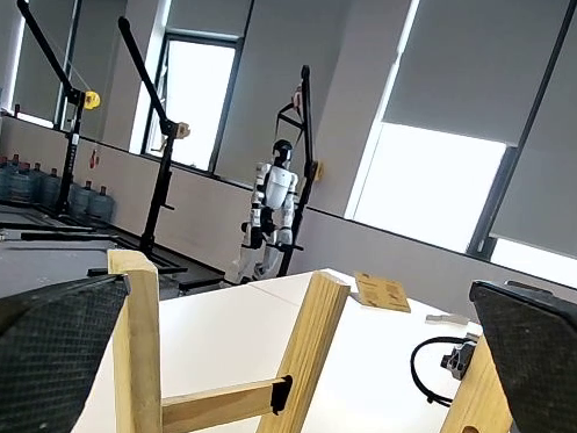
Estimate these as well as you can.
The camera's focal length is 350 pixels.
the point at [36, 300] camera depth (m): 0.07
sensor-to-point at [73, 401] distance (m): 0.08
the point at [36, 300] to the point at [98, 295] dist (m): 0.02
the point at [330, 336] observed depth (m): 0.19
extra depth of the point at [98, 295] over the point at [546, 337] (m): 0.02
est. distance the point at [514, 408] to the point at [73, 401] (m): 0.10
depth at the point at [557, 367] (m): 0.06
